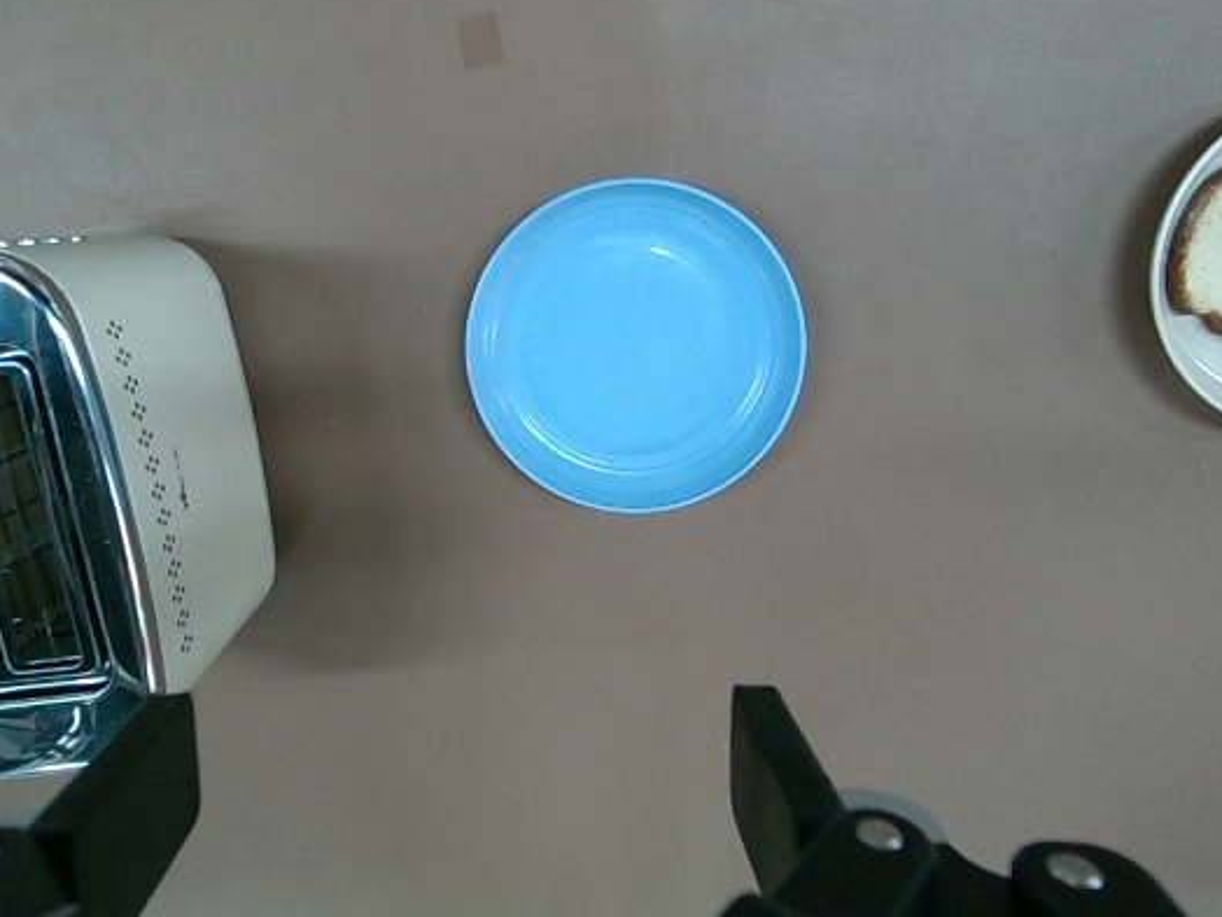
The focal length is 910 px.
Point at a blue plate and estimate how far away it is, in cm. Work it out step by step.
Position in the image: (637, 316)
Edges: (467, 346), (805, 346)
Apparent span = 805 - 467 = 338 px
Real span ≈ 19.9 cm
Distance = focal length * real span / apparent span = 910 * 19.9 / 338 = 53.6 cm
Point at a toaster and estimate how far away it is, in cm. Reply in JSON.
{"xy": [61, 374], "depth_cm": 38.9}
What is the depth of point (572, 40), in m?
0.525
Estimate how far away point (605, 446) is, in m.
0.557
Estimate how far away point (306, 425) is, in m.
0.576
